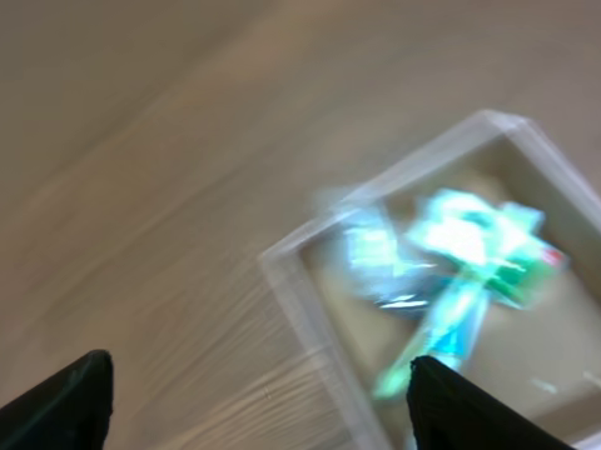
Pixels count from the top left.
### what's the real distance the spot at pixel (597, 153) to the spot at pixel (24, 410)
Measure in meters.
approx. 0.43 meters

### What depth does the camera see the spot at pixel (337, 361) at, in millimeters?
approx. 370 millimeters

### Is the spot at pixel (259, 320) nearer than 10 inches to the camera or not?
nope

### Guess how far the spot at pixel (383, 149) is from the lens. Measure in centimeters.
approx. 41 centimeters

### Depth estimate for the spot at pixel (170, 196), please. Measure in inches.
approx. 18 inches

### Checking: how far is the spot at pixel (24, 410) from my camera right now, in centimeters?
approx. 6 centimeters

